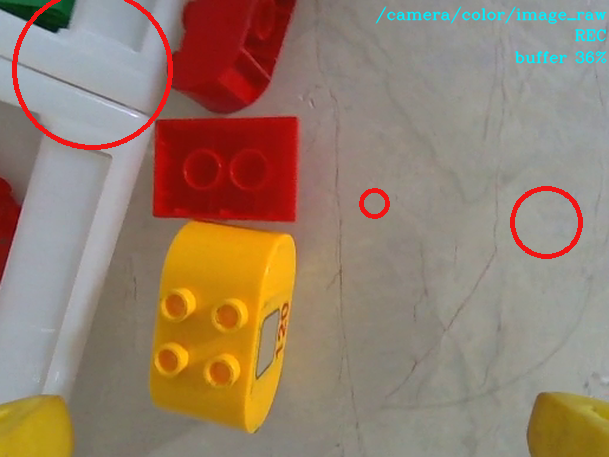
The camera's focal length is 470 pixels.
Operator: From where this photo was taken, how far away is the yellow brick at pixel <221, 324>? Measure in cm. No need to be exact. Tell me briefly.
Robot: Roughly 13 cm.
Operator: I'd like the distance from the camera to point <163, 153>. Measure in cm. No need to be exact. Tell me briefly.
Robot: I'd say 15 cm.
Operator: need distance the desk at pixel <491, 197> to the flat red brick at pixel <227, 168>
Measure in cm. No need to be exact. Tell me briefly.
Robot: Around 9 cm.
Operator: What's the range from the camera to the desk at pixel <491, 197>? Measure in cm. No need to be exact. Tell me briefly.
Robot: I'd estimate 15 cm.
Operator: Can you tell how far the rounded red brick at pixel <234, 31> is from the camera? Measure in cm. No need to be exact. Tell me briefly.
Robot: The depth is 14 cm.
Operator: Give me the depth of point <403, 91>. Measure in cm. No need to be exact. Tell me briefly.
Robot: I'd estimate 16 cm.
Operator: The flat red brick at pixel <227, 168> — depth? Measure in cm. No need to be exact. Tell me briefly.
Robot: About 15 cm.
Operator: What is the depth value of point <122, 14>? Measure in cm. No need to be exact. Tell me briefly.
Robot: Looks like 14 cm.
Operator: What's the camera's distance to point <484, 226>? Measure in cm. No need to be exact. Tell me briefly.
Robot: 15 cm or so.
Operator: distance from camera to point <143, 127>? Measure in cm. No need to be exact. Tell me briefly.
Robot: I'd say 15 cm.
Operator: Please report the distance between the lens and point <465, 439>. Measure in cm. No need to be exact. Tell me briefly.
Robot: It's roughly 15 cm from the lens.
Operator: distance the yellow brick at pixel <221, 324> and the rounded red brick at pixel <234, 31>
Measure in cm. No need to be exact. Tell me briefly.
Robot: 8 cm
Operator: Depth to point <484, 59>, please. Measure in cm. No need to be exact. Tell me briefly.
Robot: About 15 cm.
